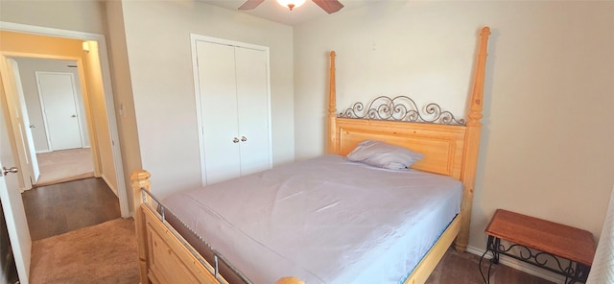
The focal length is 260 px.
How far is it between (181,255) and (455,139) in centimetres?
230

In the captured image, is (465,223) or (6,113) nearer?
(465,223)

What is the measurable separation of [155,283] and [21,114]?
4.61 m

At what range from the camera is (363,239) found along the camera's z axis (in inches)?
51.8

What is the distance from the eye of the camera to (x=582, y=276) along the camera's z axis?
1.76m

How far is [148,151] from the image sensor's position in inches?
102

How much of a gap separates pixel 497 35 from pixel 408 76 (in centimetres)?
77

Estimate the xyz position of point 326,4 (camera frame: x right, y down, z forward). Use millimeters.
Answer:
(148, -1036, 1970)

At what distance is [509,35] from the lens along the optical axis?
206cm

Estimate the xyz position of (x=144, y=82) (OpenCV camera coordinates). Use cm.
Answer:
(-155, -56, 249)

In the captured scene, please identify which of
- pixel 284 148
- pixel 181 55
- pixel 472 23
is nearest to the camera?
pixel 472 23

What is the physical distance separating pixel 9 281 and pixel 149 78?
192 centimetres

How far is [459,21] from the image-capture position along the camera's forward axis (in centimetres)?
229

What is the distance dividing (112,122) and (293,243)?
2.83 metres

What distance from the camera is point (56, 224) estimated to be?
299 cm

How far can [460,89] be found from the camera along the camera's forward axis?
2.35 meters

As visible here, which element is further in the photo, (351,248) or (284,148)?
(284,148)

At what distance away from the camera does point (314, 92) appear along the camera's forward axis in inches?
142

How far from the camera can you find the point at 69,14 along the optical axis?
253cm

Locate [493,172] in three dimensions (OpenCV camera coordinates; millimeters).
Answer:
(1611, 261, 2260)

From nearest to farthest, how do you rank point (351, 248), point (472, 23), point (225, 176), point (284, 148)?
1. point (351, 248)
2. point (472, 23)
3. point (225, 176)
4. point (284, 148)

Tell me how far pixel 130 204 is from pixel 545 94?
13.7 feet

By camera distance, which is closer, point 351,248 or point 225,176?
point 351,248
